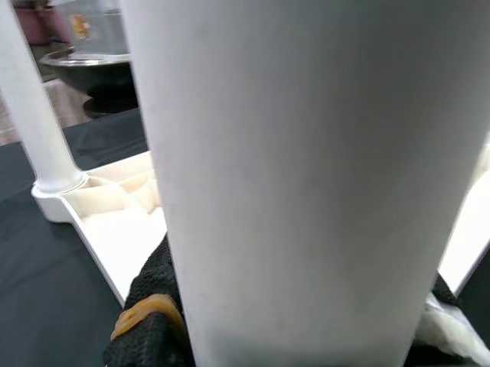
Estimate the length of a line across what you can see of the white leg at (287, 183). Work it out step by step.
Actual span ≈ 5.7 cm
Endpoints: (158, 183), (467, 183)
Apparent span = 467 - 158 = 309 px
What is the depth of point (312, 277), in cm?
5.5
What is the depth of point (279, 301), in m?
0.058
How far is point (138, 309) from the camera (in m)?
0.059
